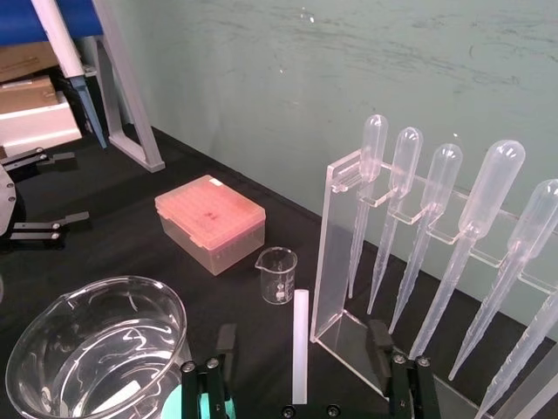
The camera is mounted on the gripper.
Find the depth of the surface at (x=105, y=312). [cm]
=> 24.0 cm
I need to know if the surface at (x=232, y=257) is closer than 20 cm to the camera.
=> No
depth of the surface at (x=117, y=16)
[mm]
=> 1186 mm
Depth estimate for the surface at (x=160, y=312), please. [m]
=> 0.241 m
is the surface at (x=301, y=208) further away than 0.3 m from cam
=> Yes
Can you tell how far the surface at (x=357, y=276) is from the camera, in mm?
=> 392 mm
